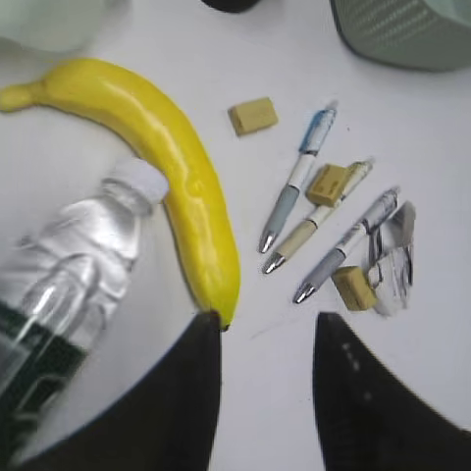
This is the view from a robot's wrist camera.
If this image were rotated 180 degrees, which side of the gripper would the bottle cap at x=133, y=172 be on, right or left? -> right
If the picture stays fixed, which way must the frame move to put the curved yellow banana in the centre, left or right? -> left
